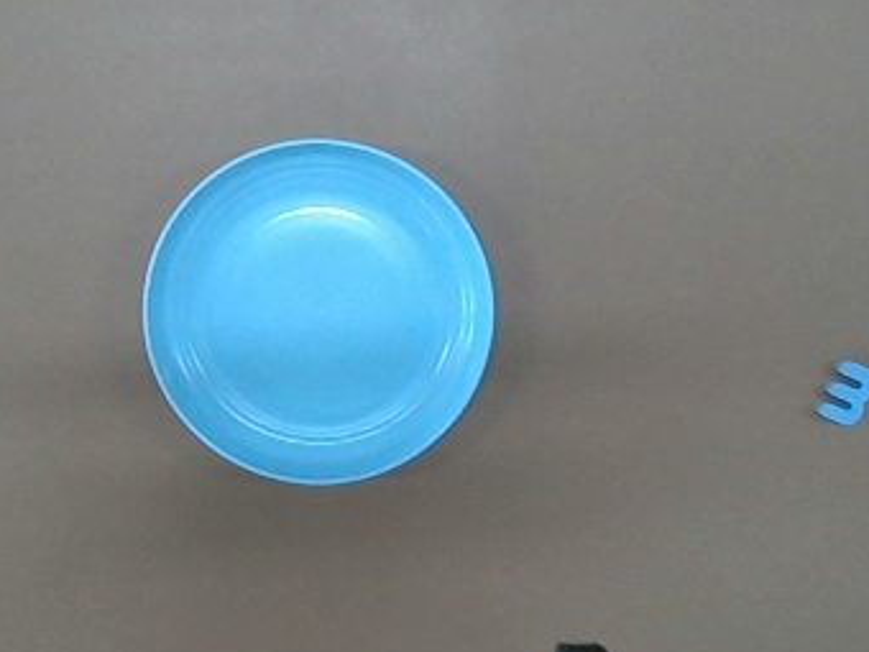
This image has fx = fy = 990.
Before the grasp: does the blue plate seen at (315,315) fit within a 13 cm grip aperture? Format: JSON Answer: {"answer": false}
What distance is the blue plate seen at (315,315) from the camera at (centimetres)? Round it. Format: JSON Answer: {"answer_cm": 58}
